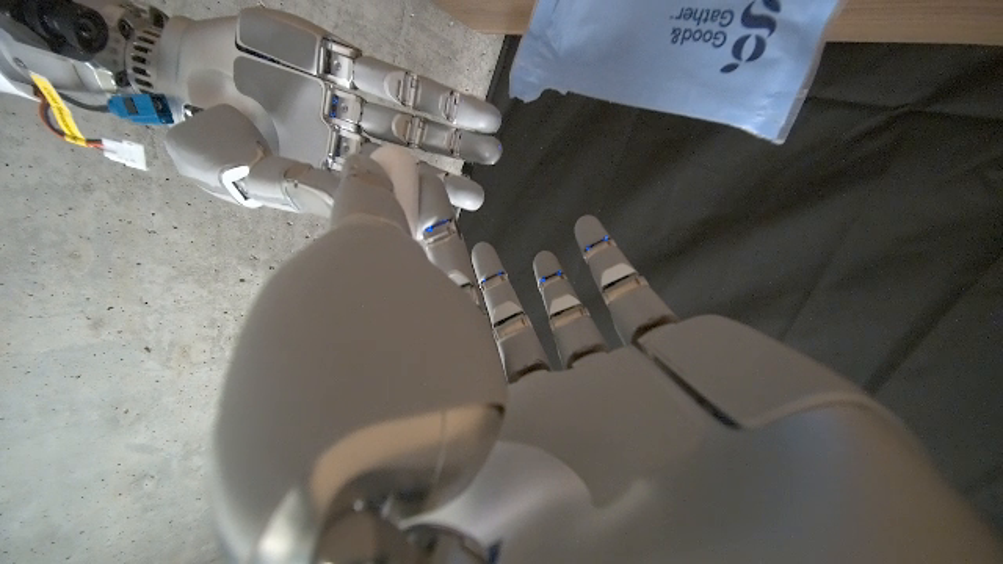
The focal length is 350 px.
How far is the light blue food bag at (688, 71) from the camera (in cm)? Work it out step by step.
Real size: about 13.2 cm
Edge pixels: (513, 71), (814, 71)
Apparent size = 814 - 513 = 301 px
Distance = focal length * real size / apparent size = 350 * 13.2 / 301 = 15.3 cm
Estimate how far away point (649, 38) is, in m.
0.155
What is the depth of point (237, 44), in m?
0.198
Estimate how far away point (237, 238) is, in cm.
66.0
